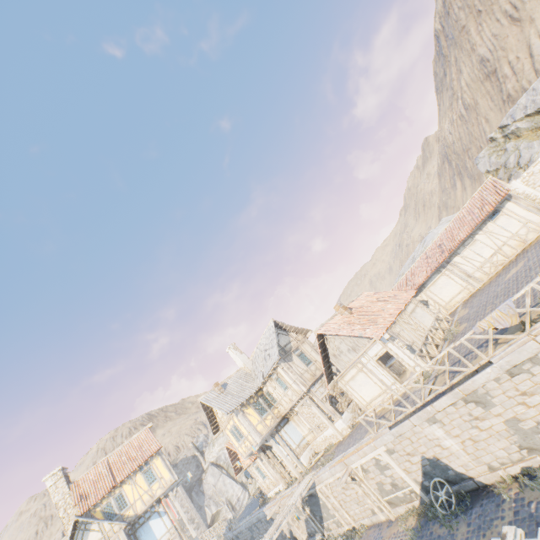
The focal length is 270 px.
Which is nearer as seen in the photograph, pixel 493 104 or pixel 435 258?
pixel 435 258

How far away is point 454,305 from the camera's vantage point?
68.9ft

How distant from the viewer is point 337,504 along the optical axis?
1661 cm

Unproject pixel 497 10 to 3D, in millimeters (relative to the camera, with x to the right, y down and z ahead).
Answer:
(36425, -41561, 43250)

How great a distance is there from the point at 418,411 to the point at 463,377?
2.57m

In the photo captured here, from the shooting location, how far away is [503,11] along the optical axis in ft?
137

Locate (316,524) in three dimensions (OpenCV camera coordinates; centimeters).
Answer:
(324, 1762, 1870)

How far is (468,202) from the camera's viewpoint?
21.0 meters

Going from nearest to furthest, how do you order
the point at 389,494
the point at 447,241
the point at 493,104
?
the point at 389,494 < the point at 447,241 < the point at 493,104

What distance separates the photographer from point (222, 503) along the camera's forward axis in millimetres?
50594

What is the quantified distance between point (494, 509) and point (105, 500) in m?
26.7

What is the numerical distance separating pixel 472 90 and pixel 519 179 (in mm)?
46575

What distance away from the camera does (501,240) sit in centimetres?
1814

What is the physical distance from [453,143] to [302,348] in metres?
63.6

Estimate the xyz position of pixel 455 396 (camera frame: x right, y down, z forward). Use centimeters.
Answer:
(714, 489, 1041)

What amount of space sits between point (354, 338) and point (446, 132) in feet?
231

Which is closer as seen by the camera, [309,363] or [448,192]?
[309,363]

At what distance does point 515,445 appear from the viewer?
9609mm

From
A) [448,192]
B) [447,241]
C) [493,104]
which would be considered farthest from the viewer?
[448,192]

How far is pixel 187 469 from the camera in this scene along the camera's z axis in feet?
183

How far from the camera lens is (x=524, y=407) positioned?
9148mm

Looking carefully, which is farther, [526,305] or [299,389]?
[299,389]

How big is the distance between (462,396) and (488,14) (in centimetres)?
6587
